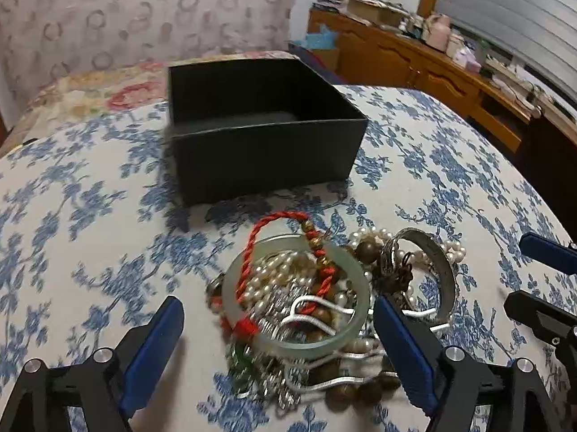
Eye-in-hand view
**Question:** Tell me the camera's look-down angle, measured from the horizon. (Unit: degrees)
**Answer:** 49

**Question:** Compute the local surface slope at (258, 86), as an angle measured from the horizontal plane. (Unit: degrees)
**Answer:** 78

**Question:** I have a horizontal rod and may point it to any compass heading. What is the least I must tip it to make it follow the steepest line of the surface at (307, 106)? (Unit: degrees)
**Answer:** 87

